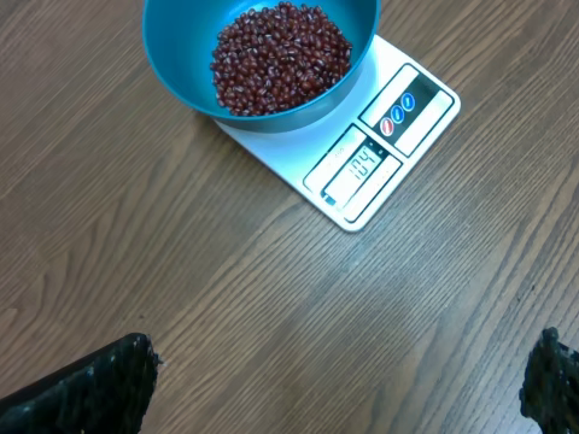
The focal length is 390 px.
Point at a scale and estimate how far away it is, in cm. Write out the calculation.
Pixel: (343, 158)
Endpoints: (286, 180), (395, 48)
Size in pixels = sqrt((395 - 286)**2 + (180 - 48)**2) = 171 px
Physical size ~ 15.0 cm
Distance from the camera = focal length * physical size / size in pixels = 390 * 15.0 / 171 = 34.2 cm
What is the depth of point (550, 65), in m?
0.35
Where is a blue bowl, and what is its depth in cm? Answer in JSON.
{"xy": [182, 24], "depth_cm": 30.4}
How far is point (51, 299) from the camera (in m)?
0.34
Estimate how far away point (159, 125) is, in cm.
37.0
